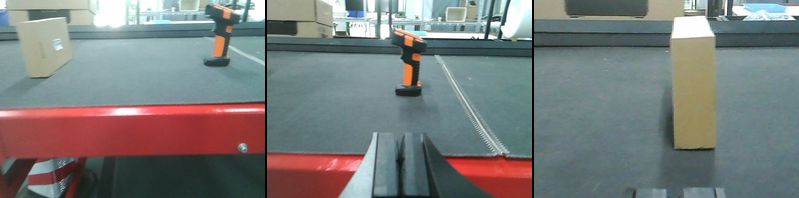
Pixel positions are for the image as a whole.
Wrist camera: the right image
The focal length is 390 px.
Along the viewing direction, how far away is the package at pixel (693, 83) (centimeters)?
Around 45.2 cm.
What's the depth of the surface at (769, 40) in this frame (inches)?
44.5 in, roughly.
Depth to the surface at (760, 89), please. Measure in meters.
About 0.769 m.
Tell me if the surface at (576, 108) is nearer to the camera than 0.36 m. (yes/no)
no
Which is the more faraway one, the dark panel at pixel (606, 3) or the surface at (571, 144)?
The dark panel at pixel (606, 3) is further.
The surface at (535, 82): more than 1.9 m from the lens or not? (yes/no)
no
